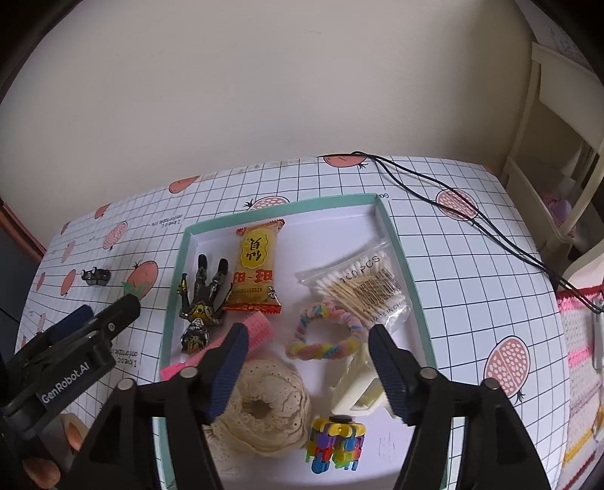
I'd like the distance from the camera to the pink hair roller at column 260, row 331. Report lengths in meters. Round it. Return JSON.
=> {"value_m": 0.18}
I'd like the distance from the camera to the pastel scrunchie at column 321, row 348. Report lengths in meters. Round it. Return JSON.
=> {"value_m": 0.14}
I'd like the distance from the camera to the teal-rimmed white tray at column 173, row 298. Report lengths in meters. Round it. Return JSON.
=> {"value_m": 0.21}
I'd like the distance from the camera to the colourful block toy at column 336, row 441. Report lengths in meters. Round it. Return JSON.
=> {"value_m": 0.12}
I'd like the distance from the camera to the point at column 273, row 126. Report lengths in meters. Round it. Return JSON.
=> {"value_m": 0.35}
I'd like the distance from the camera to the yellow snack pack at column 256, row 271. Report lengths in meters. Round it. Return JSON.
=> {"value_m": 0.21}
